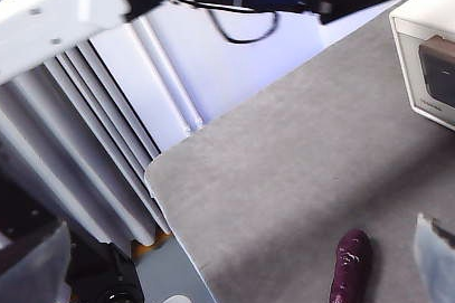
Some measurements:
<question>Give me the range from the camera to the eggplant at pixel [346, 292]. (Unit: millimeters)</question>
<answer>Approx. 108 millimetres.</answer>
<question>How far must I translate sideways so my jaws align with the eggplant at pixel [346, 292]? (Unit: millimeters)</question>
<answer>Right by 21 millimetres.</answer>
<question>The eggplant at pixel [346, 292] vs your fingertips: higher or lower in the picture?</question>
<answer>Lower.</answer>
